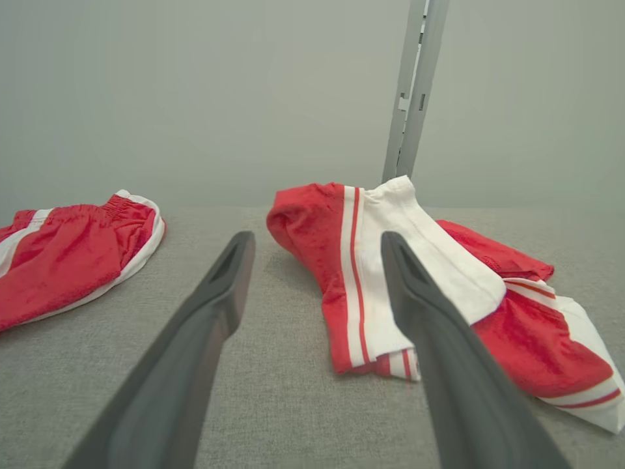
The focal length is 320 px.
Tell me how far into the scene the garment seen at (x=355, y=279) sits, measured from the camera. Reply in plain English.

The scene depth at the garment seen at (x=355, y=279) is 269 mm.

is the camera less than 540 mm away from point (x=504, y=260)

yes

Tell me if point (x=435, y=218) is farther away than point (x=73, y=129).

no

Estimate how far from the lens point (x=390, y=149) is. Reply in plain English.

Judging by eye, point (x=390, y=149) is 752 mm from the camera.

